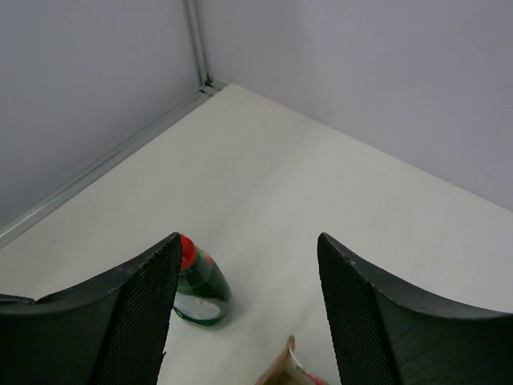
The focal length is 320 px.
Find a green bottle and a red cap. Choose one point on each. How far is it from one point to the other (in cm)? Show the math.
Green bottle: pixel (203, 293), depth ≈ 32.8 cm
Red cap: pixel (189, 256), depth ≈ 29.3 cm
Gap across the image ≈ 4.6 cm
Depth gap = 32.8 - 29.3 = 3.5 cm
Distance = sqrt(gap across the image^2 + depth gap^2) = sqrt(4.6^2 + 3.5^2) = 5.8 cm
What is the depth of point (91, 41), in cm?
57.8
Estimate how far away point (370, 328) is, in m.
0.081
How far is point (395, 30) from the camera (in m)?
0.470
